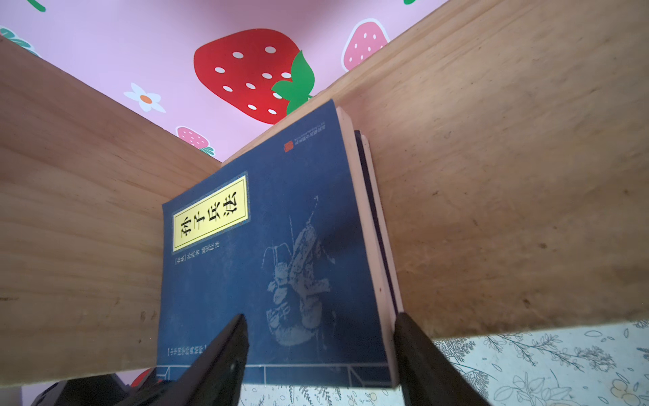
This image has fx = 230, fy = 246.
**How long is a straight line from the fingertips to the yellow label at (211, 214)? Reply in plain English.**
The distance from the fingertips to the yellow label at (211, 214) is 0.122 m.

